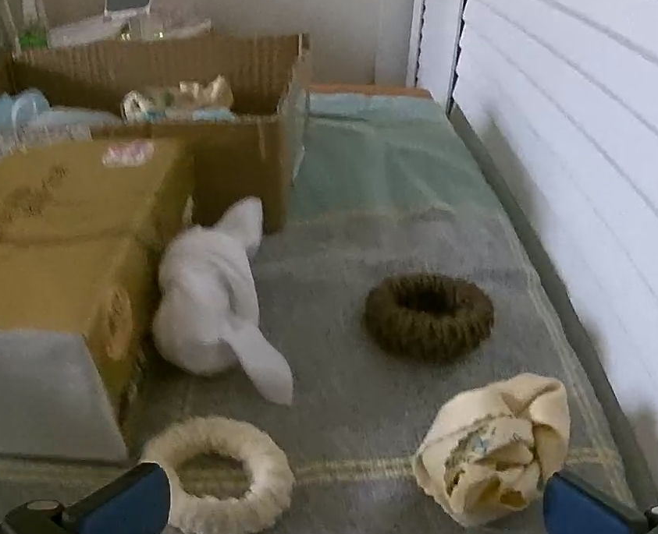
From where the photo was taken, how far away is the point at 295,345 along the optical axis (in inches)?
8.61

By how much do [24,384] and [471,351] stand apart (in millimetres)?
158

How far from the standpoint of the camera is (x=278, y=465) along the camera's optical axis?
0.17m

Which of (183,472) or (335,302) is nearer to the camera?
(183,472)

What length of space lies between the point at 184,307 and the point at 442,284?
0.326 feet

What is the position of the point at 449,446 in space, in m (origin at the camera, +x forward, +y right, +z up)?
(0.151, 0.033, -0.049)

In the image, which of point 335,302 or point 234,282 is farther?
point 335,302

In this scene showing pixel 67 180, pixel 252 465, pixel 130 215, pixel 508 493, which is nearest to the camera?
pixel 508 493

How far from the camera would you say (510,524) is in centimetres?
15.8

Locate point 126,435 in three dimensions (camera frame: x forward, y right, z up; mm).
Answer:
(174, -66, -53)

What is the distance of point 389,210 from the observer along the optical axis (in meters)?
0.30

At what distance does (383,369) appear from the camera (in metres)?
0.21

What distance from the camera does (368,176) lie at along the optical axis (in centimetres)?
33.7

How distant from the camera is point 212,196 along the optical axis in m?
0.27

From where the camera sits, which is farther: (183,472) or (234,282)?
(234,282)

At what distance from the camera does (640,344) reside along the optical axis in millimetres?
199

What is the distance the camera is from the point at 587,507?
104mm

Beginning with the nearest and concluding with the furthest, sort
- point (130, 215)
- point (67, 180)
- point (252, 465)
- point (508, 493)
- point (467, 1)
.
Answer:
1. point (508, 493)
2. point (252, 465)
3. point (130, 215)
4. point (67, 180)
5. point (467, 1)

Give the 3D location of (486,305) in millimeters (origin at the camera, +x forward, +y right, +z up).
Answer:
(214, 59, -14)

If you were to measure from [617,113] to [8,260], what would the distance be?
23.8cm

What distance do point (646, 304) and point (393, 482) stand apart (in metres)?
0.12

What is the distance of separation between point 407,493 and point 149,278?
0.377ft

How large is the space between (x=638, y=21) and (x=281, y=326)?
0.627 feet
